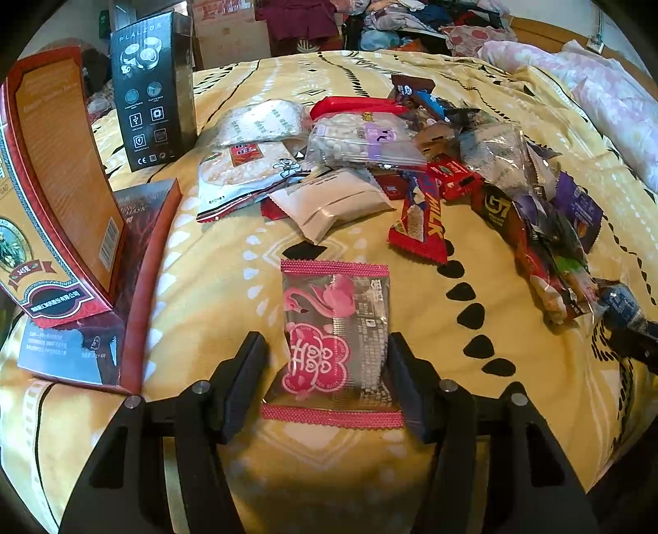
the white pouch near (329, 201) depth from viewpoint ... 6.0 in
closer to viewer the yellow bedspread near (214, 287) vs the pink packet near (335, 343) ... the pink packet
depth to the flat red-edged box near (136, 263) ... 4.9 in
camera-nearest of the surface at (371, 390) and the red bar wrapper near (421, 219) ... the surface at (371, 390)
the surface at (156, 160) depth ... 8.5 in
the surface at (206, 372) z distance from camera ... 4.0 in
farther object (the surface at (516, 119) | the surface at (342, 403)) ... the surface at (516, 119)
